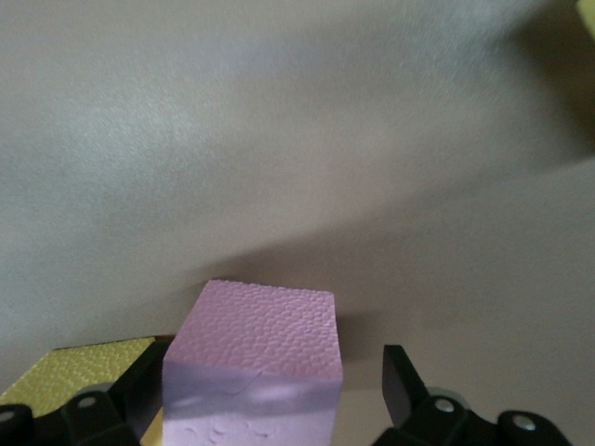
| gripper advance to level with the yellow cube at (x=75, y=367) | 7 mm |
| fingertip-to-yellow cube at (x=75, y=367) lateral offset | left by 98 mm |
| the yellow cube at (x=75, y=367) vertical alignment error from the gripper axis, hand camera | down by 6 mm |
